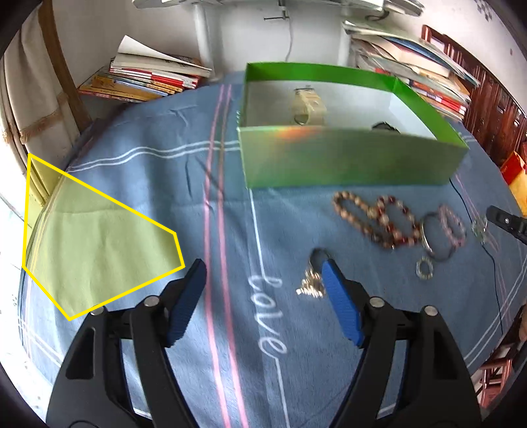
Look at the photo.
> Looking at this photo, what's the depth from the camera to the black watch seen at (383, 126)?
22.1 cm
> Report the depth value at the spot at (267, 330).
13.1 cm
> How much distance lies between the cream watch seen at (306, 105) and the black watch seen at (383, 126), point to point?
11.4 cm
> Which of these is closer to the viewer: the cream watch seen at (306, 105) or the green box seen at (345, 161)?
the green box
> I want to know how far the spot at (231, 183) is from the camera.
21.1 cm
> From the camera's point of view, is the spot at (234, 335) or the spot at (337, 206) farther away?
the spot at (337, 206)
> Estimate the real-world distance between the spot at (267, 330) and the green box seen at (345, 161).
15.7 cm
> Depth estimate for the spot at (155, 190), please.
20.9 cm
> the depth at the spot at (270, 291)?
14.8 cm
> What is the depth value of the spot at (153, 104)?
34.3 cm
